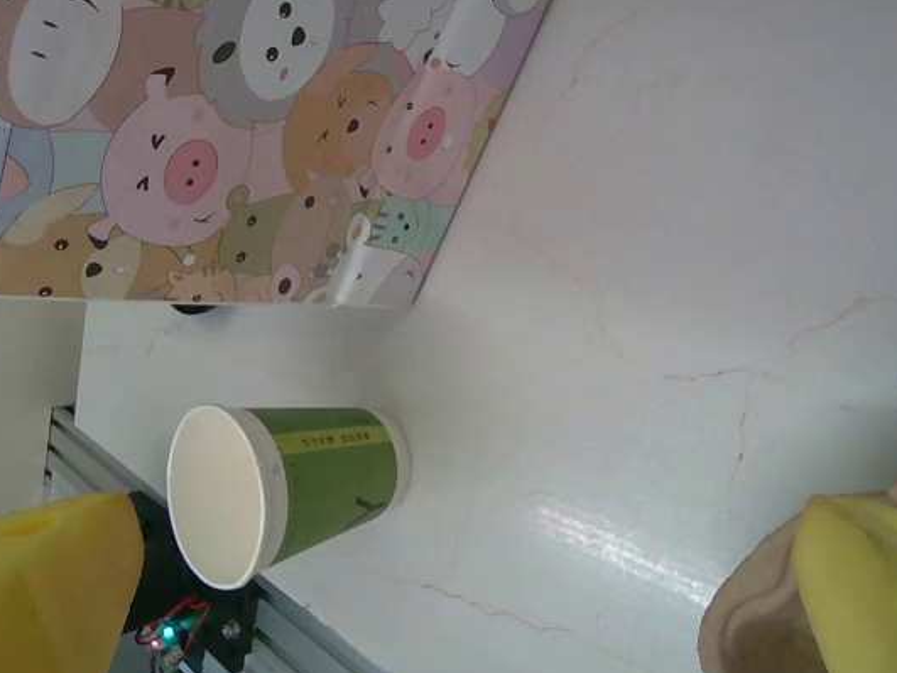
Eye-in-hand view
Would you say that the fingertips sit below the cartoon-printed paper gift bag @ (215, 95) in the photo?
yes

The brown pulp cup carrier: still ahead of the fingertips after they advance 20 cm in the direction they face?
no

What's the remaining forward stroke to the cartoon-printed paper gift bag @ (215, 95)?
approximately 17.5 cm

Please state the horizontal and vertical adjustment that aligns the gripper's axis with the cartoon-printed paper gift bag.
left: 9.0 cm, up: 2.8 cm

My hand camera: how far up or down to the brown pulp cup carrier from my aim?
down: 14.4 cm

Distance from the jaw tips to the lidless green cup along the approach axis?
approximately 15.7 cm

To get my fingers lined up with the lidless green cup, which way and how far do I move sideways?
left: 8.8 cm

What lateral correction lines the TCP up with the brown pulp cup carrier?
right: 10.4 cm

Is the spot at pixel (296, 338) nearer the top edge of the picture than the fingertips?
yes

